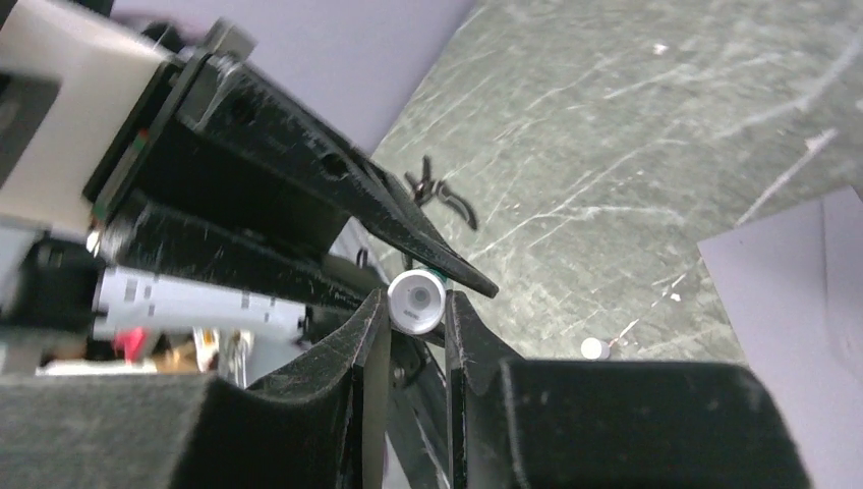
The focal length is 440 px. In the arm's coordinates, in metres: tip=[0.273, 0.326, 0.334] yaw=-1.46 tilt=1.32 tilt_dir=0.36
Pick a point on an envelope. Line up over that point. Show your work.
Envelope: at (783, 262)
Spot straight below the gripper: (699, 360)
Error right in the image: about 0.072 m
Error up in the image: about 0.070 m
Image right, in the arm's axes = (cos(yaw), sin(yaw)) = (cos(-1.46), sin(-1.46)) = (0.111, -0.994)
Image up, in the arm's axes = (-sin(yaw), cos(yaw)) = (0.994, 0.111)
Move = error right * image right + error up * image up = 0.072 * (0.111, -0.994) + 0.070 * (0.994, 0.111) = (0.078, -0.064) m
Target = tip + move = (0.273, 0.326) + (0.078, -0.064) = (0.351, 0.262) m
Distance to move = sqrt(0.078^2 + (-0.064)^2) = 0.101 m
Lined up before moving (within 0.02 m)? 0.101 >= 0.02, so no
